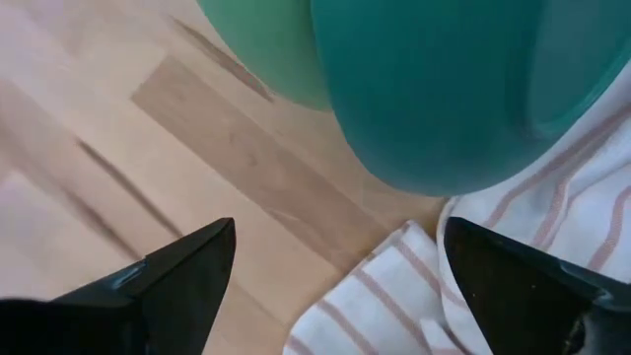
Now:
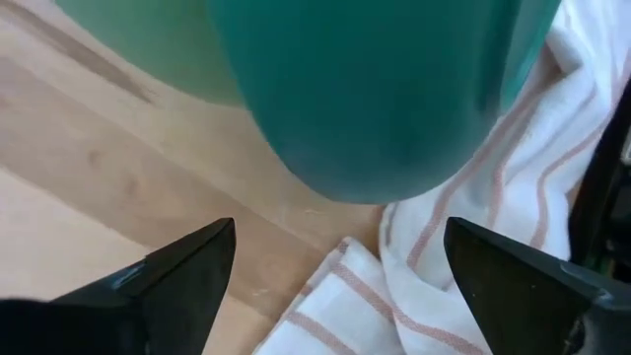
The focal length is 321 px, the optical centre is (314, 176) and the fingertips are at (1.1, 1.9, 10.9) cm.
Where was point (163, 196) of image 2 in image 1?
[274, 171]
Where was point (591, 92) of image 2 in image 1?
out of view
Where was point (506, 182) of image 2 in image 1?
[572, 193]
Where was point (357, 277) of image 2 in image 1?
[413, 253]
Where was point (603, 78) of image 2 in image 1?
out of view
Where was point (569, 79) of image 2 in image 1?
out of view
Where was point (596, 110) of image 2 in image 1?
out of view
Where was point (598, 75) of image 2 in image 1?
out of view
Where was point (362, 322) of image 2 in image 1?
[414, 290]
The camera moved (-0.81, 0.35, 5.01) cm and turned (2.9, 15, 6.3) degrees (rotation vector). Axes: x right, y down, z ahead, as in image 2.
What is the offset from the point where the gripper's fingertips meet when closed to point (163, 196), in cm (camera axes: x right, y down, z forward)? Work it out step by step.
In image 1: (274, 171)
Lens distortion: small, but there's too little parallax to triangulate reliably
Estimated depth ~ 16.7 cm
Right of the camera = (x - centre x) * depth / focal length = (163 - 314) * 16.7 / 321 = -7.9 cm
Down from the camera = (y - centre y) * depth / focal length = (196 - 176) * 16.7 / 321 = 1.0 cm
From the fingertips = (right, down, depth) - fingertips = (-7.9, 1.0, 16.7) - (1.1, 1.9, 10.9) = (-9.0, -0.9, 5.8) cm
Between the fingers? no
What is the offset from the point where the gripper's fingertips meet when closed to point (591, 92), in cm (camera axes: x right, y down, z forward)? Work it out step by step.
In image 1: out of view, so can't triangulate
Estimated depth ~ 22.0 cm
Right of the camera ~ 19.3 cm
Down from the camera ~ -5.9 cm
From the fingertips = (right, down, depth) - fingertips = (19.3, -5.9, 22.0) - (1.1, 1.9, 10.9) = (18.2, -7.8, 11.1) cm
Between the fingers? no
